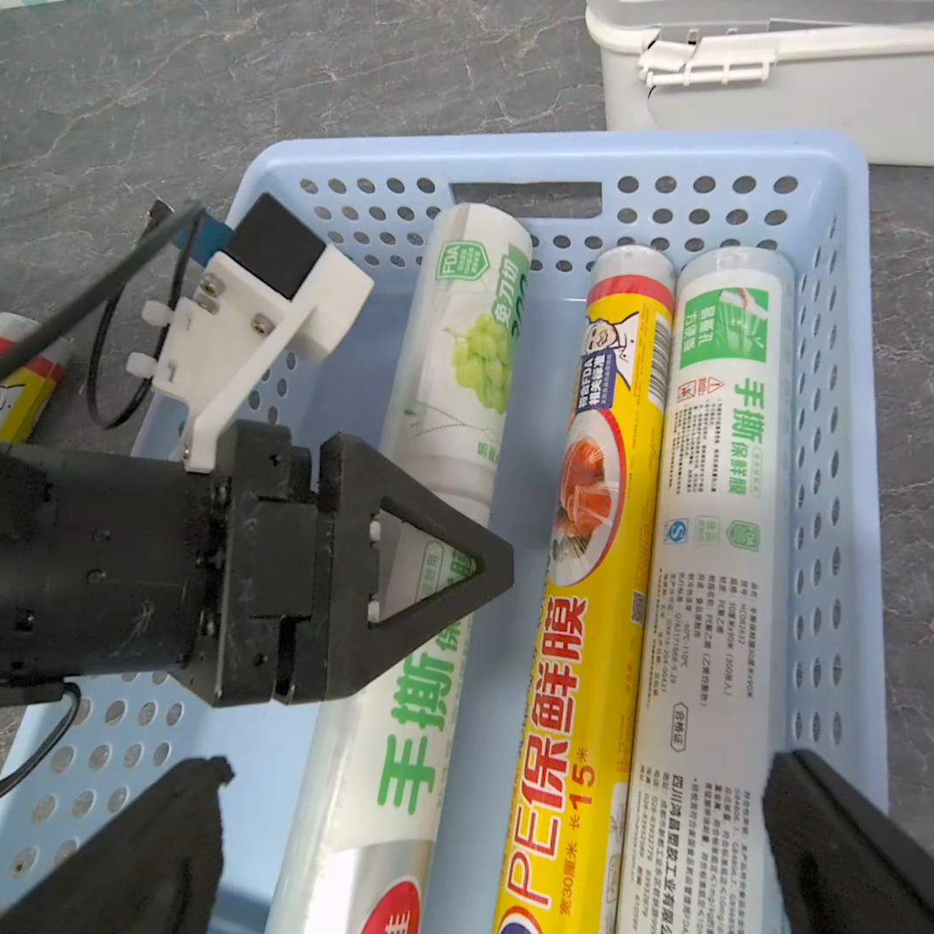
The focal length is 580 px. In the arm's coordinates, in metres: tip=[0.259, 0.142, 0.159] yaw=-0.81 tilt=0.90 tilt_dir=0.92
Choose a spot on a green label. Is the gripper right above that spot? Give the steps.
Green label: pixel (723, 331)
Spot straight below the gripper: (557, 778)
Gap right in the picture ≈ 0.073 m
Gap up in the picture ≈ 0.151 m
Picture right, in the arm's axes = (cos(yaw), sin(yaw)) = (cos(-0.81), sin(-0.81)) = (0.689, -0.724)
Picture up, in the arm's axes = (-sin(yaw), cos(yaw)) = (0.724, 0.689)
Move = gap right × picture right + gap up × picture up = 0.073 × (0.689, -0.724) + 0.151 × (0.724, 0.689) = (0.160, 0.051) m
Goal = tip + move = (0.259, 0.142) + (0.160, 0.051) = (0.419, 0.193) m
Distance to move = √(0.160² + 0.051²) = 0.168 m
Lined up (within 0.02 m)? 0.168 ≥ 0.02, so no
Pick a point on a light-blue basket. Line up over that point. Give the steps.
Light-blue basket: pixel (677, 191)
Spot straight below the gripper: (557, 778)
Gap right in the picture ≈ 0.060 m
Gap up in the picture ≈ 0.204 m
Picture right, in the arm's axes = (cos(yaw), sin(yaw)) = (cos(-0.81), sin(-0.81)) = (0.689, -0.724)
Picture up, in the arm's axes = (-sin(yaw), cos(yaw)) = (0.724, 0.689)
Move = gap right × picture right + gap up × picture up = 0.060 × (0.689, -0.724) + 0.204 × (0.724, 0.689) = (0.189, 0.097) m
Goal = tip + move = (0.259, 0.142) + (0.189, 0.097) = (0.448, 0.239) m
Distance to move = √(0.189² + 0.097²) = 0.212 m
Lined up before moving (within 0.02 m)? 0.212 ≥ 0.02, so no
